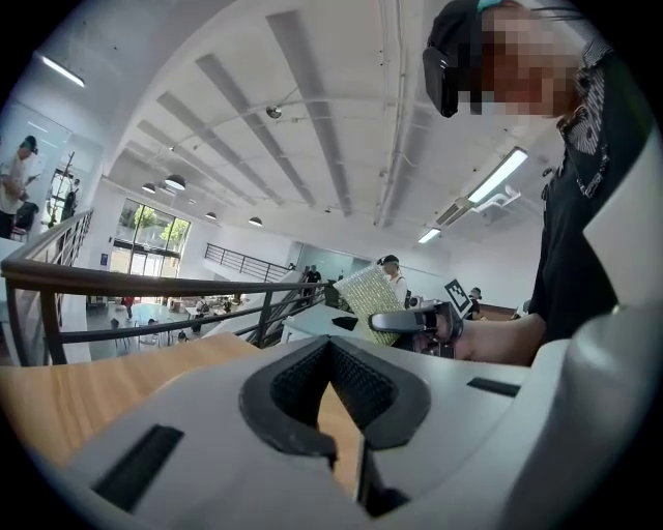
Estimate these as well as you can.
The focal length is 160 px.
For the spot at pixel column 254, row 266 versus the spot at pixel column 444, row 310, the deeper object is the spot at pixel column 254, row 266.
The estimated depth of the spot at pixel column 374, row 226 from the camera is 19.2ft.
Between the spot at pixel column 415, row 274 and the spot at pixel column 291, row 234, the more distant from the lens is the spot at pixel column 291, row 234.
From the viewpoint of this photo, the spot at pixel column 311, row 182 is 15.4ft away.
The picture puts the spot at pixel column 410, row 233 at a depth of 17.9ft.
